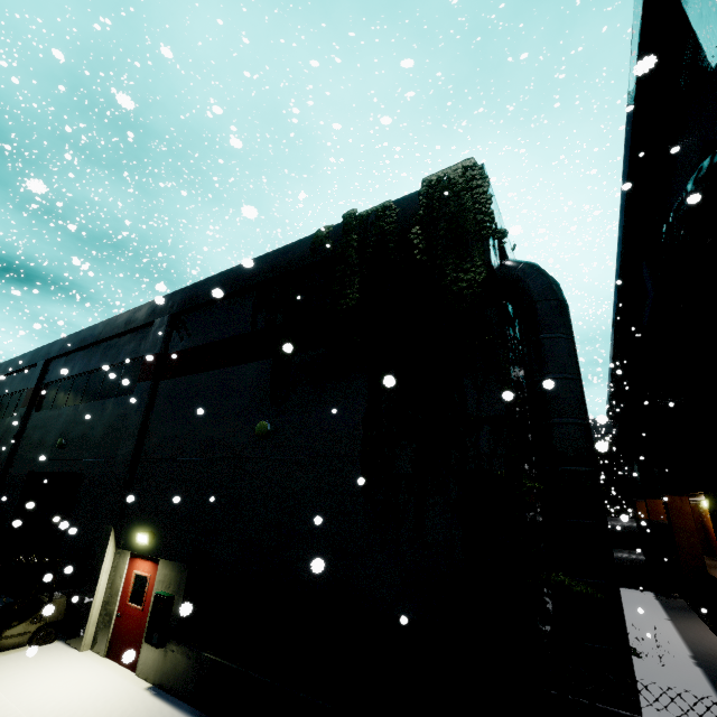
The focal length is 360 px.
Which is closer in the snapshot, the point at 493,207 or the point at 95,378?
the point at 493,207

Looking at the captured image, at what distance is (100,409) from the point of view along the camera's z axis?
543 inches

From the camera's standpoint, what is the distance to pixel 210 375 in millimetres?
10703

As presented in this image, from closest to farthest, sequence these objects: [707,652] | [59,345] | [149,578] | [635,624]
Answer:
[149,578] < [707,652] < [635,624] < [59,345]

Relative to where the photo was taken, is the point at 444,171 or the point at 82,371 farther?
the point at 82,371

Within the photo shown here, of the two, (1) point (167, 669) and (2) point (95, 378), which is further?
(2) point (95, 378)

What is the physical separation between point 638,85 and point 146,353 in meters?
17.1

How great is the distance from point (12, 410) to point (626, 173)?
3051cm

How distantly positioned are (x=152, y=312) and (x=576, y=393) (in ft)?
45.9

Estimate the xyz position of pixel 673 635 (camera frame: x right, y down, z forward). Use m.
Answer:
(11.81, 10.39, 13.43)

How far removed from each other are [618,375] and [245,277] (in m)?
32.4

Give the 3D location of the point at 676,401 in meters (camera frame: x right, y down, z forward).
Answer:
(13.91, 1.89, 15.70)

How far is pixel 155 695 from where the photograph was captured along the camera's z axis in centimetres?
764

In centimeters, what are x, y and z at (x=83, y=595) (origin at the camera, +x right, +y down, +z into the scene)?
(-776, 668, 1011)

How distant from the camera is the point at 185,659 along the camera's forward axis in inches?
306

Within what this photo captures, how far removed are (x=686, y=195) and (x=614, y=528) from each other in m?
24.5

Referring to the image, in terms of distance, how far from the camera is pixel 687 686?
31.4 ft

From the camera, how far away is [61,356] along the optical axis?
17906 mm

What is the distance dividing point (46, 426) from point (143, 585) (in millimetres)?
11120

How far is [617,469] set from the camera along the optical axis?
4916 cm

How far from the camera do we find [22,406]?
17938 millimetres

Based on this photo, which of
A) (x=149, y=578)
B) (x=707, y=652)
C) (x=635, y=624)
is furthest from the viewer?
(x=635, y=624)

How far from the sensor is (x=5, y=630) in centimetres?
909
